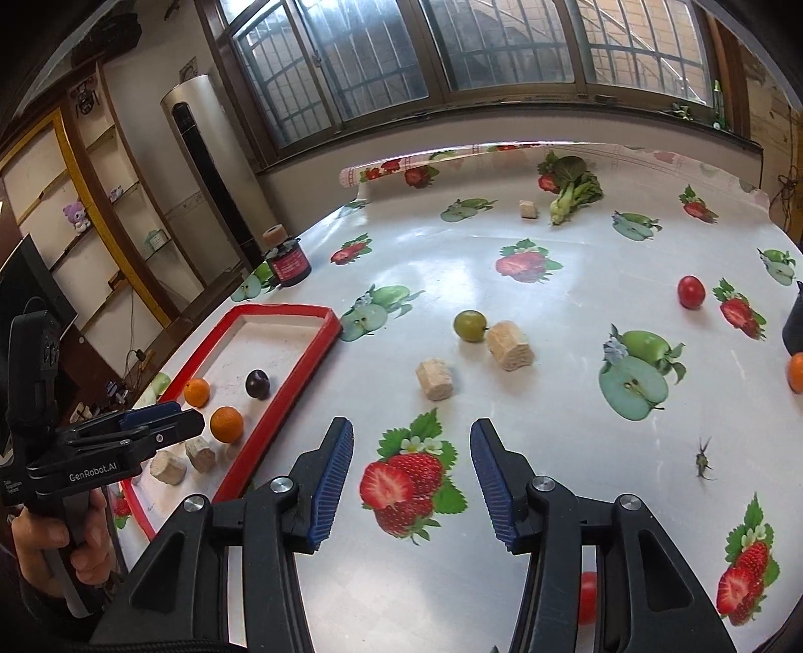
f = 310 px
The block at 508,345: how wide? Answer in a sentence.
I'd put it at 1.1 inches.
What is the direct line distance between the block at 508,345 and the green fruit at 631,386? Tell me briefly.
Roughly 4.0 inches.
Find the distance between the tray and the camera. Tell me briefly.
Looks like 13.3 inches.
